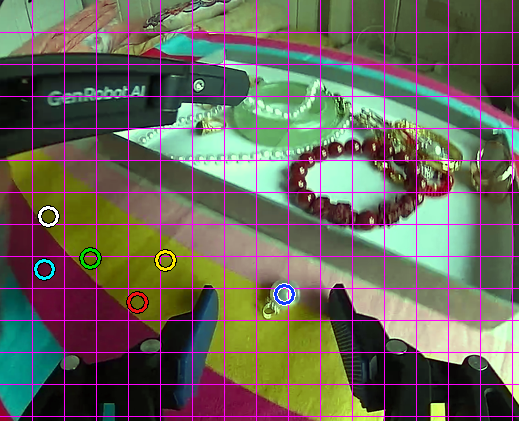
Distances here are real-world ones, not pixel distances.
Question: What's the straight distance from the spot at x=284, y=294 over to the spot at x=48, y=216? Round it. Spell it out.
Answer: Eighteen centimetres

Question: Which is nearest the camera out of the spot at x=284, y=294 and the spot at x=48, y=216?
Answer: The spot at x=284, y=294

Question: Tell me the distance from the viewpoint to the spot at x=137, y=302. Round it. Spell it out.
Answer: Thirteen centimetres

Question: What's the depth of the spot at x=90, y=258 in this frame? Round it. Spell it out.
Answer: Fifteen centimetres

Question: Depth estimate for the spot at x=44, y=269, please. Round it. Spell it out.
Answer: Fourteen centimetres

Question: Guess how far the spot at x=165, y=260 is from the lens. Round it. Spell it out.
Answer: Fourteen centimetres

